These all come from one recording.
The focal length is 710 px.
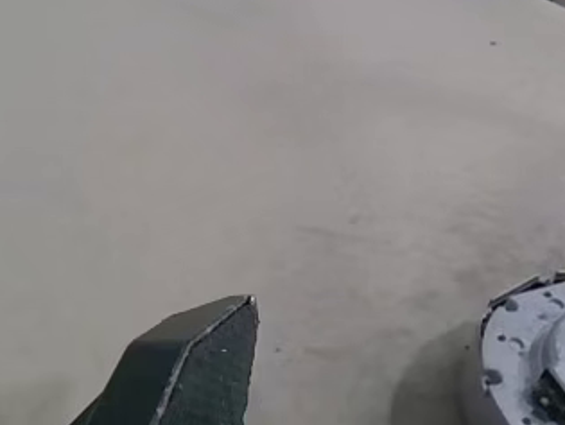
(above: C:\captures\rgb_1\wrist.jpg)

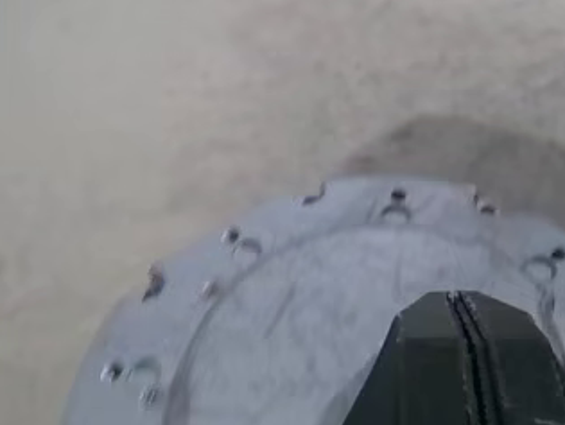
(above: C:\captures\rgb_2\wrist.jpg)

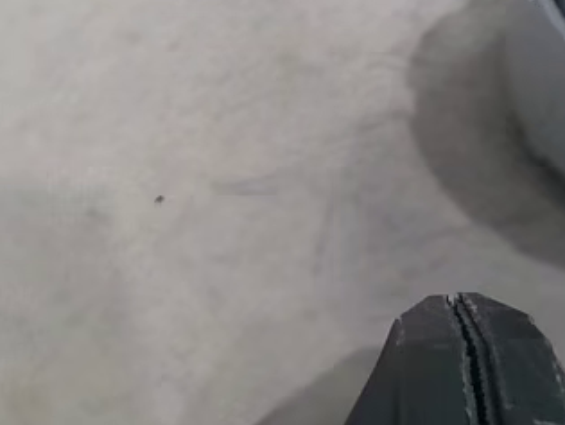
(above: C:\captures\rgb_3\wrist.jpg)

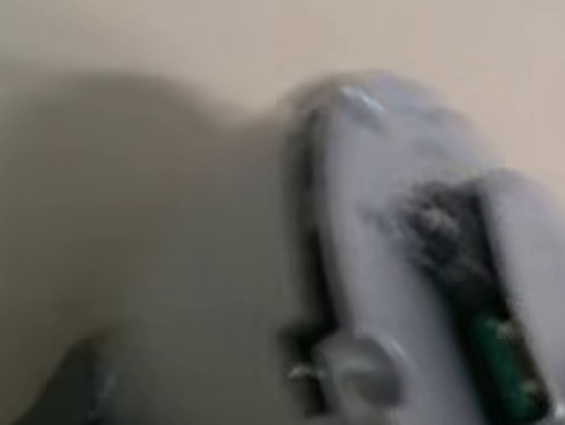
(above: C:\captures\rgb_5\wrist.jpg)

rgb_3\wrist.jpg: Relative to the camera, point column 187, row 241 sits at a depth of 11.9 centimetres.
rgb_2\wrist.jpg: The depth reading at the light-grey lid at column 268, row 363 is 10.2 centimetres.
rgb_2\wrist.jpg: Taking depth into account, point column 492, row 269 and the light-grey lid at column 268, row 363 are 4.0 centimetres apart.
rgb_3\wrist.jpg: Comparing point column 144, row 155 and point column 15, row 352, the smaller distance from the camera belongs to point column 15, row 352.
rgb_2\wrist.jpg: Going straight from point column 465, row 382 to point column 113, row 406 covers 5.5 centimetres.
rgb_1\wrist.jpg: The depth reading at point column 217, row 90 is 36.7 centimetres.
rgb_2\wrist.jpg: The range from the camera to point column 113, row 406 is 10.2 centimetres.
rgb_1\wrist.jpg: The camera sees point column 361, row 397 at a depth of 21.8 centimetres.
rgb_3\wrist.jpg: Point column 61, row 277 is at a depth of 11.7 centimetres.
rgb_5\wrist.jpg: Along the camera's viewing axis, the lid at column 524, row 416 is 7.4 centimetres out.
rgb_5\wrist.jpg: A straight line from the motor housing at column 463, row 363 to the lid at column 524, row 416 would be 0.9 centimetres long.
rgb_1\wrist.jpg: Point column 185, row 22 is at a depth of 43.1 centimetres.
